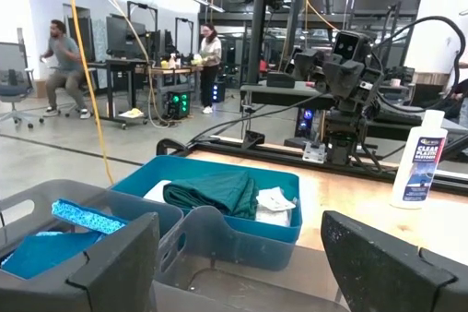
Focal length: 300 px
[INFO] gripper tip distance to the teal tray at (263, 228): 24 centimetres
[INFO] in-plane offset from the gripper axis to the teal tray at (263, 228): right 5 centimetres; down 12 centimetres
